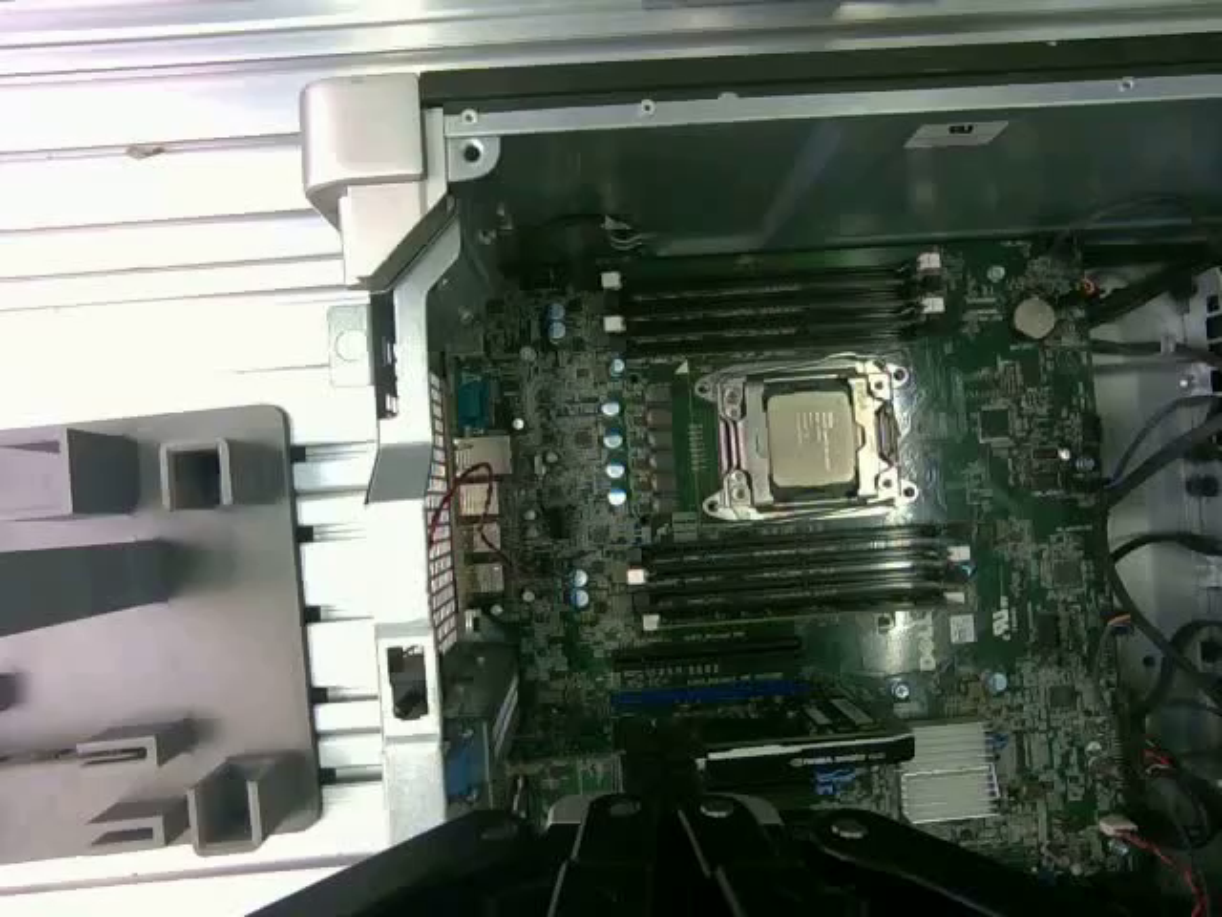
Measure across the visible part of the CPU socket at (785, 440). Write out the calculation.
Actual span ≈ 8.6 cm
Endpoints: (718, 446), (898, 432)
Apparent span = √((898 - 718)² + (446 - 432)²) = 181 px
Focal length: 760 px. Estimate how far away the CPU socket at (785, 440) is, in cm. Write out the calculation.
Distance = focal length · actual span / apparent span = 760 · 8.6 / 181 = 36.1 cm
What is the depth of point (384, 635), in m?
0.204
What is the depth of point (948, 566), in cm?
35.1
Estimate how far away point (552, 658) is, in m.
0.354
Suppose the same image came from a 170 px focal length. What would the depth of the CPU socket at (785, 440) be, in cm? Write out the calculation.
Distance = focal length · actual span / apparent span = 170 · 8.6 / 181 = 8.1 cm
